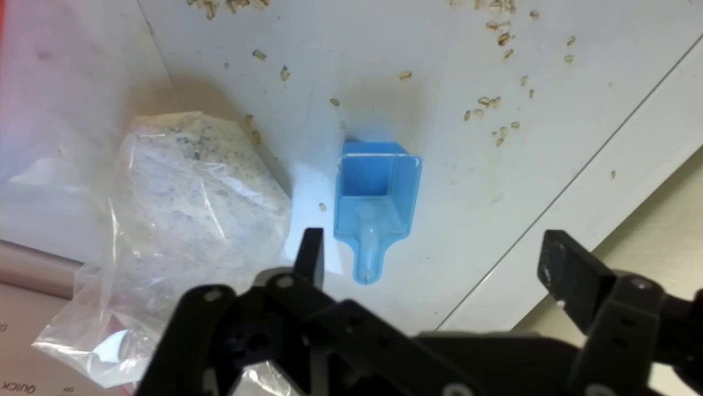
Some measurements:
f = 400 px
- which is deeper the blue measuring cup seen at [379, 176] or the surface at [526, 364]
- Farther: the blue measuring cup seen at [379, 176]
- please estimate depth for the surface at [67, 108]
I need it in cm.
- 28.8 cm from the camera.
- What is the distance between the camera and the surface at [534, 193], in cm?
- Estimated at 37.7 cm.
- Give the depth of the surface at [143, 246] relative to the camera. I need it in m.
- 0.340 m.
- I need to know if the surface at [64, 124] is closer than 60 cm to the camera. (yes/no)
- Yes.
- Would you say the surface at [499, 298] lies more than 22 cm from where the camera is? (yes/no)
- Yes.
